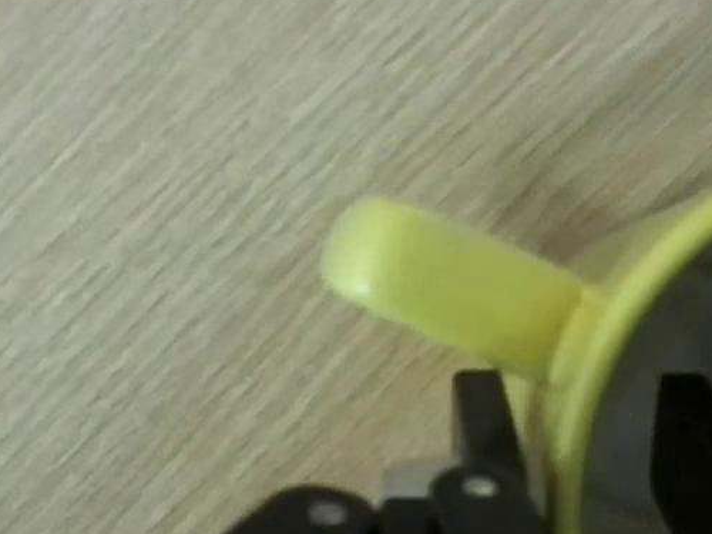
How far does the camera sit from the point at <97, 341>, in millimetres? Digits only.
222
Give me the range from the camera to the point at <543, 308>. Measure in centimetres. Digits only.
15.9
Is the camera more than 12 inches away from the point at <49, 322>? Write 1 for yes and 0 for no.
0
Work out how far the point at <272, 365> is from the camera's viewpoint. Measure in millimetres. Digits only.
224
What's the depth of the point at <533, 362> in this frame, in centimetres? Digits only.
15.8
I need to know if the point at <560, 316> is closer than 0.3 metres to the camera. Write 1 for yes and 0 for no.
1
